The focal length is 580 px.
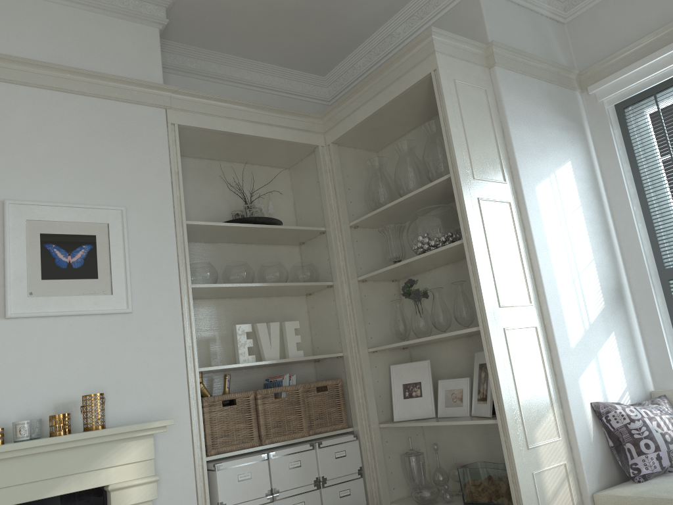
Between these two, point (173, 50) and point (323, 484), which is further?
point (173, 50)

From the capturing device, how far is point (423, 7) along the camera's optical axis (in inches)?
134

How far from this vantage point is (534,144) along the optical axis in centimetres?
303

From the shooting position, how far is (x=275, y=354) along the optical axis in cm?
313

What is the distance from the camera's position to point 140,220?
2.75 metres

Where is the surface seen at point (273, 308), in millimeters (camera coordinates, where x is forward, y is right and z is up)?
(3480, -375, -336)

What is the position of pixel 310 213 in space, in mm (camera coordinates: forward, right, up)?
(3609, -161, 242)

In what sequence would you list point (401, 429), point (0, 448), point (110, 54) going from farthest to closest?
1. point (401, 429)
2. point (110, 54)
3. point (0, 448)

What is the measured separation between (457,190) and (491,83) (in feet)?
2.34

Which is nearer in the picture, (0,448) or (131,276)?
(0,448)

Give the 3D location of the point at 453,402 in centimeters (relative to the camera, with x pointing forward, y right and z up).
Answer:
(298, 60, -77)

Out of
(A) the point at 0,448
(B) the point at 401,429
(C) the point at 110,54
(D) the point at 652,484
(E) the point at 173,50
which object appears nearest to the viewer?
(A) the point at 0,448

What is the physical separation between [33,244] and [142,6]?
1.39 meters

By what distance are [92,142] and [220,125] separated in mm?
685

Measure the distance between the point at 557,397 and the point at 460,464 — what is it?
720mm

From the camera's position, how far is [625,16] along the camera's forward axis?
10.7 ft

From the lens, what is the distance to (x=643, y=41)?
3155mm

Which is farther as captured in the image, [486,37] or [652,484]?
[486,37]

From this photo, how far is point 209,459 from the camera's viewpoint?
2.69 m

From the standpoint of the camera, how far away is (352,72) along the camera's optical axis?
3.95 metres

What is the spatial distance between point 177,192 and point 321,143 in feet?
3.30

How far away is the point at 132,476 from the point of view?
229cm

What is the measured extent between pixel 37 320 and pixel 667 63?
10.9ft
